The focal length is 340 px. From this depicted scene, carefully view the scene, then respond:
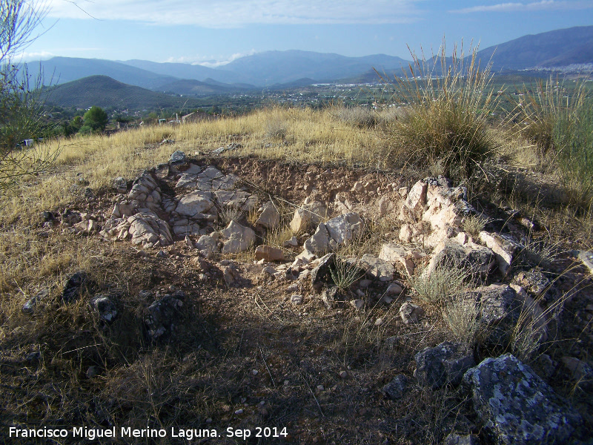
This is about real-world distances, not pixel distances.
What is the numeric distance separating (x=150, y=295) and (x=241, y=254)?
147 centimetres

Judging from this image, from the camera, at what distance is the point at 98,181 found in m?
5.34

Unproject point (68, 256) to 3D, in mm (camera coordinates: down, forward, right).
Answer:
(349, 3451, -2305)

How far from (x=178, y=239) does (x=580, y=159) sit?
530 centimetres

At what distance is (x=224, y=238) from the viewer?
466 centimetres

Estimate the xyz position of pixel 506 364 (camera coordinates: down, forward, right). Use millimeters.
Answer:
(964, 2318, 1427)

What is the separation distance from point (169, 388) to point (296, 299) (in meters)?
1.36

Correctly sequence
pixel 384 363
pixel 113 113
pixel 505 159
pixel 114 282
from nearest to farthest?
pixel 384 363
pixel 114 282
pixel 505 159
pixel 113 113

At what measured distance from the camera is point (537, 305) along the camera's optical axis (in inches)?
114

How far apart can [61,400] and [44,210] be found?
11.0 feet

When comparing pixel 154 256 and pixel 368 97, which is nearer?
pixel 154 256

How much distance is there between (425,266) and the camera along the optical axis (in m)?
3.50

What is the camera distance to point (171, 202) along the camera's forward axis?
17.3 feet

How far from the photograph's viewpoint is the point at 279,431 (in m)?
2.16

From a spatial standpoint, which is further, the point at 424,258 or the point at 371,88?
the point at 371,88

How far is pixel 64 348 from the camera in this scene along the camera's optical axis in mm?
2652

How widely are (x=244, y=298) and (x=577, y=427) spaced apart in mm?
2641

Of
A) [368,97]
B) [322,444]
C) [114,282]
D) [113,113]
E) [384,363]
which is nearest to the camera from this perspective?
[322,444]

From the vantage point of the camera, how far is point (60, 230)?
4.35 m

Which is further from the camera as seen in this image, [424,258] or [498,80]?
[498,80]

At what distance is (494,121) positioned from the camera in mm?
5547

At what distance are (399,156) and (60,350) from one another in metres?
4.53

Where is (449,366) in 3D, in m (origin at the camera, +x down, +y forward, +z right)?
(1.02, 2.41, 1.08)
